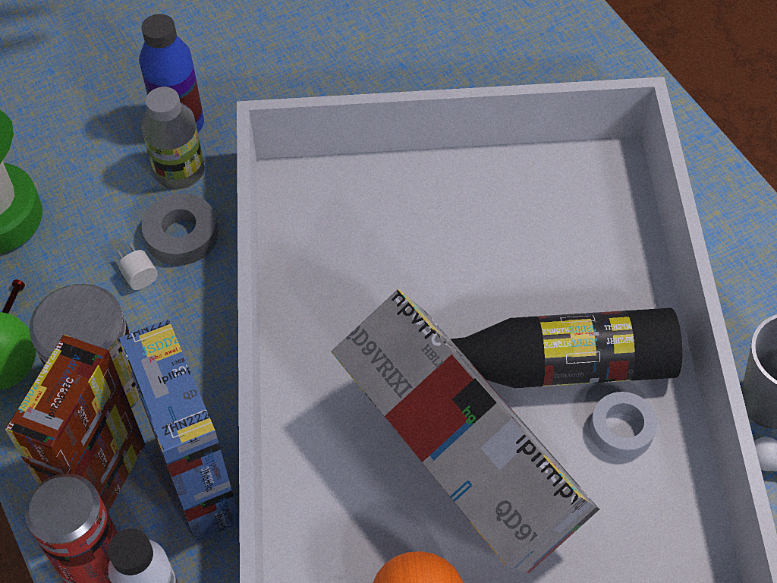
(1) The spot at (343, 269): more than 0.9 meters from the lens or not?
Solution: yes
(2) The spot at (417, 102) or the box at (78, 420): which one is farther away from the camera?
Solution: It's the spot at (417, 102).
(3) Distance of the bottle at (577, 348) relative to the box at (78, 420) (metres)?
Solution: 0.405 meters or so.
